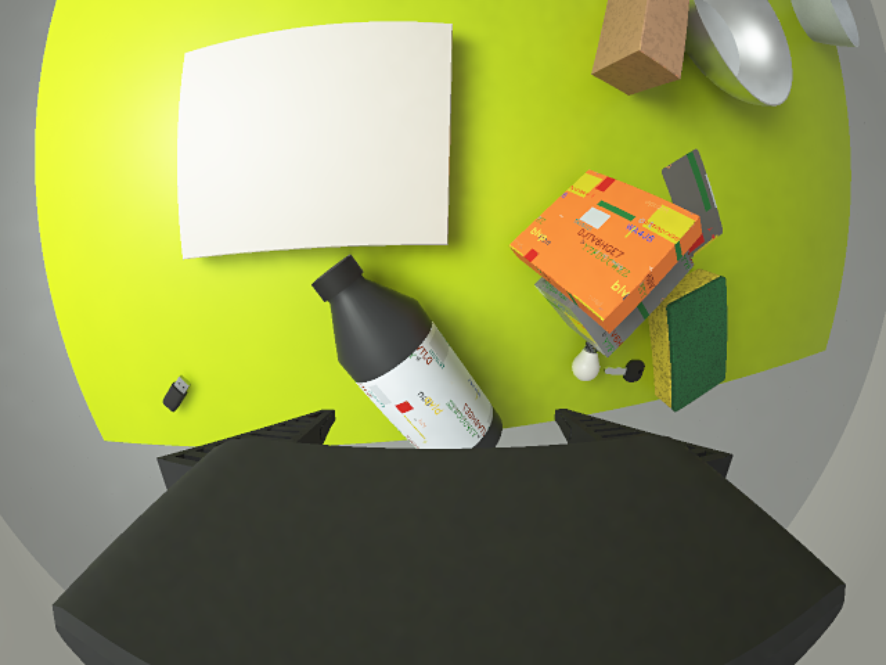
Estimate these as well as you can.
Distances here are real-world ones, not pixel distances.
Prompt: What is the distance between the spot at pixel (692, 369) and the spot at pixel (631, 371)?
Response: About 5.9 cm.

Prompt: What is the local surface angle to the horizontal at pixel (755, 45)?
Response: About 55°.

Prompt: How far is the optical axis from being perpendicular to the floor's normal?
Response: About 68°.

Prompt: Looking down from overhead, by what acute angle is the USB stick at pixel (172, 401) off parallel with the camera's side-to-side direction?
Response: About 42°.

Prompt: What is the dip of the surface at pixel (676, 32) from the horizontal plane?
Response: About 0°.

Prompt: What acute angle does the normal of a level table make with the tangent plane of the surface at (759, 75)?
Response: About 35°.

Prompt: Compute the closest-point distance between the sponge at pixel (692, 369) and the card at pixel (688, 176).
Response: About 1.3 cm.

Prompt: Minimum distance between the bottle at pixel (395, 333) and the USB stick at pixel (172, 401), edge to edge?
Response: About 14.5 cm.

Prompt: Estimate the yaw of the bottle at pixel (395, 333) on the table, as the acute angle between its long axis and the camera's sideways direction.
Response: About 57°.

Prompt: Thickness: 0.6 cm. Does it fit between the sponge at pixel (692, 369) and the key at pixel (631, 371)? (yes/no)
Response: Yes.

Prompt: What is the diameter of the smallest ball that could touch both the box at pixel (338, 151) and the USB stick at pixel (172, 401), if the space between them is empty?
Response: About 10.2 cm.

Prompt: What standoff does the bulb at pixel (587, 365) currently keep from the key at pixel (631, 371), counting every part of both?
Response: About 1.8 cm.

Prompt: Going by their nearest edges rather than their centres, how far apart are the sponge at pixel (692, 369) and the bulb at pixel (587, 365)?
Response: About 5.6 cm.

